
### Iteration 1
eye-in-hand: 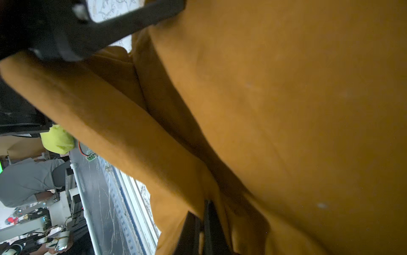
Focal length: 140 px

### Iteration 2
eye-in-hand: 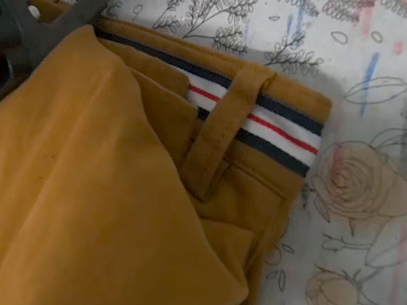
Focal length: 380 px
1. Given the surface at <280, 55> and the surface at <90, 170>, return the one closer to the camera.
the surface at <90, 170>
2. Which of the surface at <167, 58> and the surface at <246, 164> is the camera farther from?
the surface at <167, 58>
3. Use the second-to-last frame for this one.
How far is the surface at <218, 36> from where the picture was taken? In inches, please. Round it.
3 inches
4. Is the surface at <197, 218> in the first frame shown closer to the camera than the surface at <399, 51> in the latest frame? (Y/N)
Y
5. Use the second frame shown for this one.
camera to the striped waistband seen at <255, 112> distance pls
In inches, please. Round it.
6 inches
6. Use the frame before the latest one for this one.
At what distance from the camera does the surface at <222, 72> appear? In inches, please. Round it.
3 inches
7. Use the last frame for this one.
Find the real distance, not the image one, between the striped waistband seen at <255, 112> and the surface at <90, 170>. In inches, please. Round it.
3 inches
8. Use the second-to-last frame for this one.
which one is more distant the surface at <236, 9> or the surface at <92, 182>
the surface at <92, 182>
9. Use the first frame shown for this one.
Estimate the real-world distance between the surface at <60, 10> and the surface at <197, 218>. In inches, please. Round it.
4 inches
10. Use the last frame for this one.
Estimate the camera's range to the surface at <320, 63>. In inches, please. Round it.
6 inches
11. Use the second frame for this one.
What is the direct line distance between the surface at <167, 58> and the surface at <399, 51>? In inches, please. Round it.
4 inches
